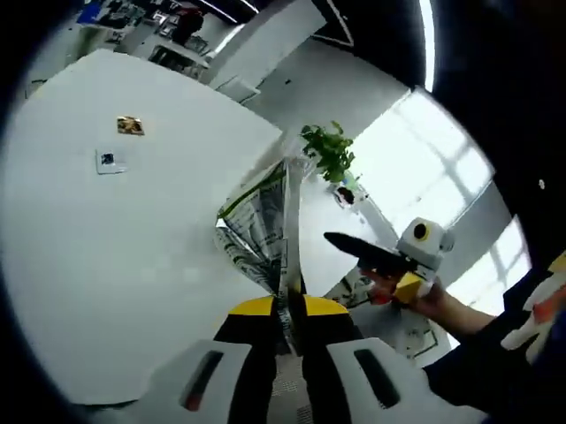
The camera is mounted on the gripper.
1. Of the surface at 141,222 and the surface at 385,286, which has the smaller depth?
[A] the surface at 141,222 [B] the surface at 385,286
A
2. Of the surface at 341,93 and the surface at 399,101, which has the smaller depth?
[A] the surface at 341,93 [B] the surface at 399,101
B
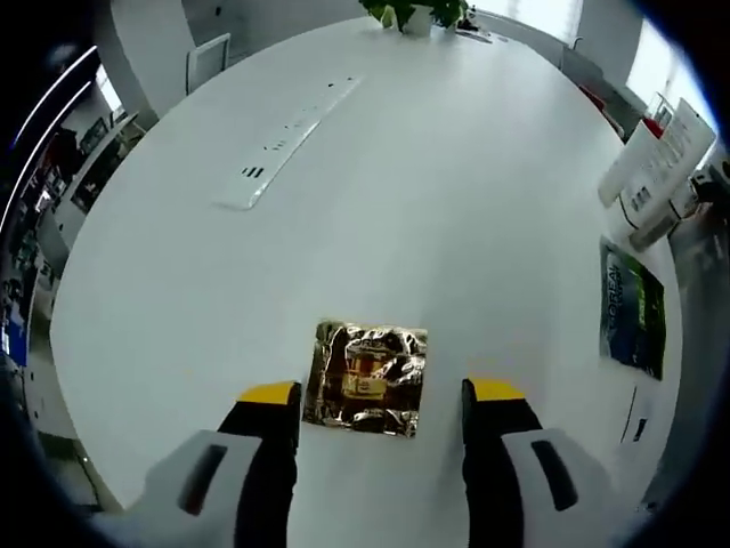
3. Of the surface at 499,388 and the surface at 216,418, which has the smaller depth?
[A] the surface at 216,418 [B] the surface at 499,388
B
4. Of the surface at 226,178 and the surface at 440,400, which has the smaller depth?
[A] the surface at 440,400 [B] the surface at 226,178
A
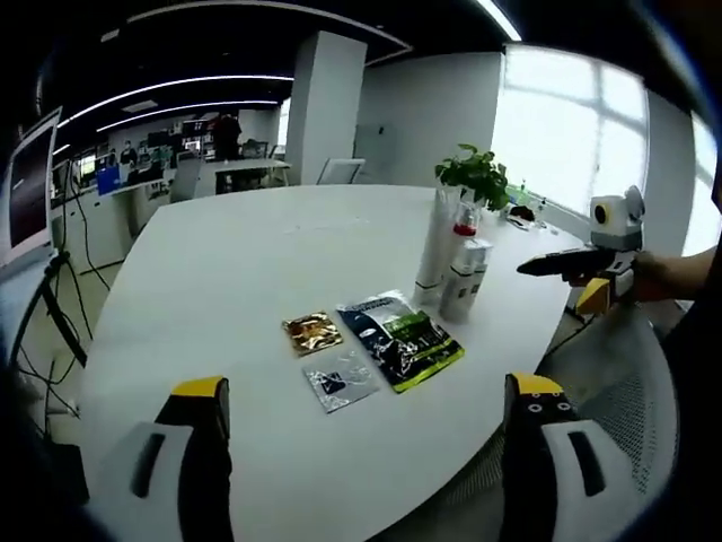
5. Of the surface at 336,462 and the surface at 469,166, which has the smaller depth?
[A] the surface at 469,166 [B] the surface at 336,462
B
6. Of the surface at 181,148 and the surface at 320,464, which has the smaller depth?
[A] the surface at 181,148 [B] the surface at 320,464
B
